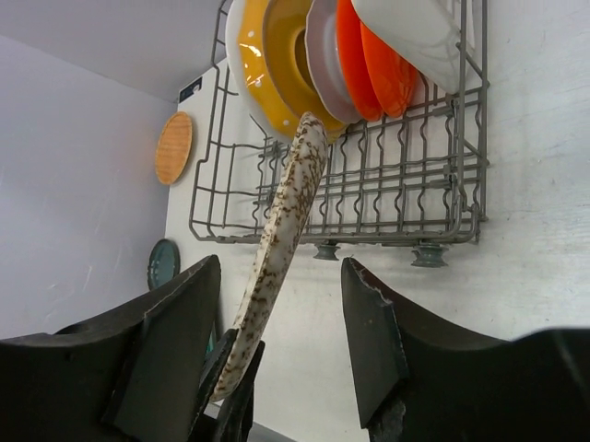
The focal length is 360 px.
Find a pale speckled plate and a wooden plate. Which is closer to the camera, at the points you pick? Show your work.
Pale speckled plate: pixel (304, 170), depth ≈ 16.3 cm
Wooden plate: pixel (172, 151), depth ≈ 88.3 cm
Depths: 16.3 < 88.3
Closer to the camera: pale speckled plate
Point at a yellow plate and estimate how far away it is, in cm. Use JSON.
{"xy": [286, 16], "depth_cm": 39.4}
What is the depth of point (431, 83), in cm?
42.2
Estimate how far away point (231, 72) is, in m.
0.388
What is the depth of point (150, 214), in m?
0.904
